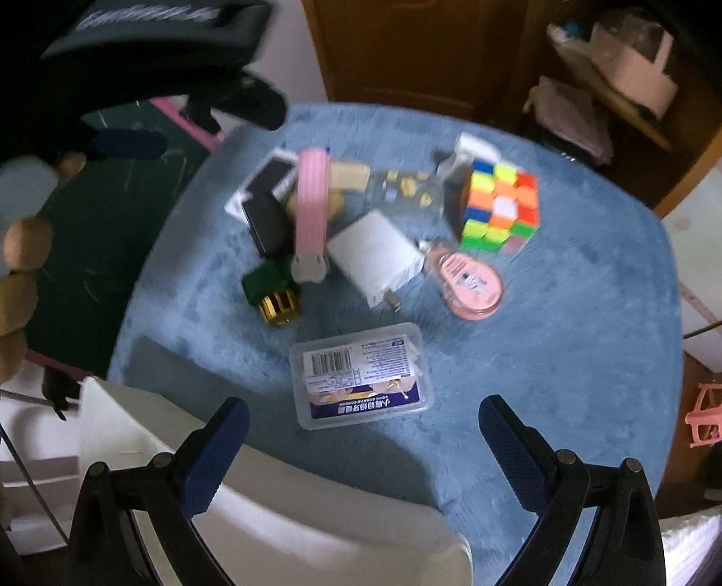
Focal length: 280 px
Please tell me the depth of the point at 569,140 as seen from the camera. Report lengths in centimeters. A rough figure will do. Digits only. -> 51
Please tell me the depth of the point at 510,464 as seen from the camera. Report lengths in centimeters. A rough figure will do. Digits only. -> 7
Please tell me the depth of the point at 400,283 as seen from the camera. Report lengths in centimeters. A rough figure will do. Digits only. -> 21
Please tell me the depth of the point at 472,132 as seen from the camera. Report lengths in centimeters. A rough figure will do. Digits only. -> 25
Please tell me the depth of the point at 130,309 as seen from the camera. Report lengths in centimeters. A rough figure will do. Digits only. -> 25
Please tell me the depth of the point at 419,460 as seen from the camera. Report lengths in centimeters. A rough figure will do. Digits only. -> 18
